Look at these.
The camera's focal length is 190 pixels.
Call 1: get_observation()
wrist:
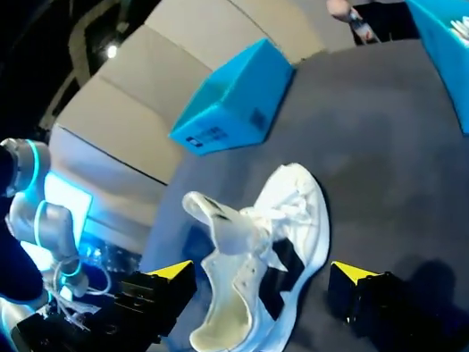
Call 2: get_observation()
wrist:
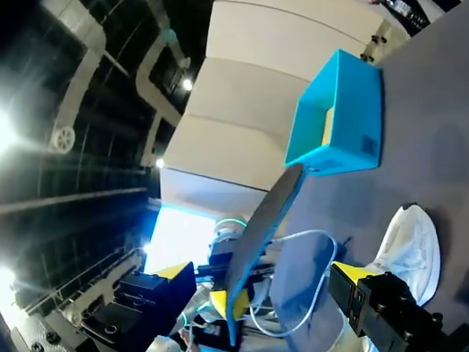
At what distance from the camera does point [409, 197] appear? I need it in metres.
0.222
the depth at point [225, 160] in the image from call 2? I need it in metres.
1.900
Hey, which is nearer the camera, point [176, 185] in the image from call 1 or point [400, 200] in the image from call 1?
point [400, 200] in the image from call 1
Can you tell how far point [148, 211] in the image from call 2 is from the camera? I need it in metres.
5.123
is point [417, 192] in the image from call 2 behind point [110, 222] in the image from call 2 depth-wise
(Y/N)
N.
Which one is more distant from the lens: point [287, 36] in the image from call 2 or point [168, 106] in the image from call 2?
point [168, 106] in the image from call 2
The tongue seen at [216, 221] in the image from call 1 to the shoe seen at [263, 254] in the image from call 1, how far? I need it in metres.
0.074
